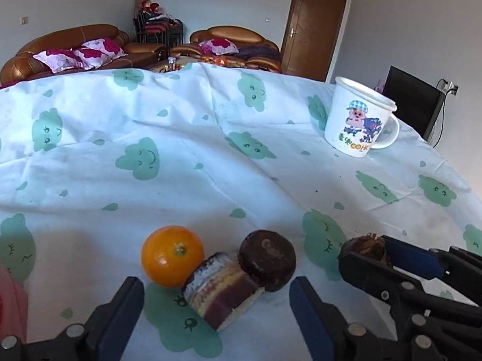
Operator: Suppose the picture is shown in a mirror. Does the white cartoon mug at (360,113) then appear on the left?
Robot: yes
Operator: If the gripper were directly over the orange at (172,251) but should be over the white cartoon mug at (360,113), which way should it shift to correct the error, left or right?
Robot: right
